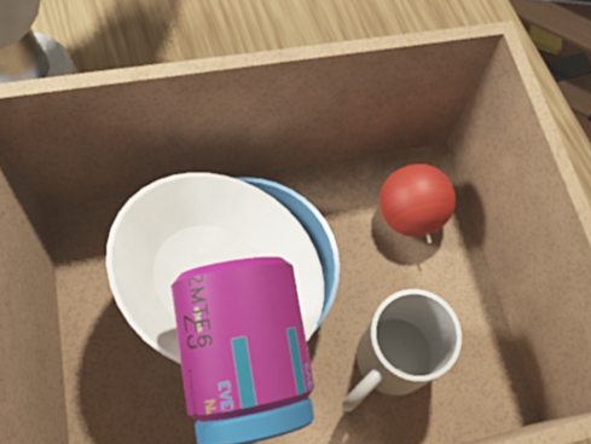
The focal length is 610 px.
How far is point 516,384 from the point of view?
517 mm

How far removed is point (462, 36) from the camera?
450 mm

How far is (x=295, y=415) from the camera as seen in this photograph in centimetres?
35.4

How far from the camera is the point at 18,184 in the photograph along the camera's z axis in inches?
19.35

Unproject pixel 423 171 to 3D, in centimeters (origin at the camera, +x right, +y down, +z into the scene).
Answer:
(11.2, -4.4, 52.1)

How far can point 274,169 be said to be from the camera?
586 mm

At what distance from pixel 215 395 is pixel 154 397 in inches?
7.05

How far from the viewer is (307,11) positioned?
66.7 cm

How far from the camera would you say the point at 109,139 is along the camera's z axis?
1.586 feet

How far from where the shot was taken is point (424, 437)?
19.63 inches

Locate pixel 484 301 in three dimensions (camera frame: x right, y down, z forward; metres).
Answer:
(0.173, 0.073, 0.545)

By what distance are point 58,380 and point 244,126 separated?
247mm

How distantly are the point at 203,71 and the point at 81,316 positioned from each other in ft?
0.78

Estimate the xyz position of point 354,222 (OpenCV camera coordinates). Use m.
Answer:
(0.056, 0.000, 0.571)

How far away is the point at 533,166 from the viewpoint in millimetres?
444
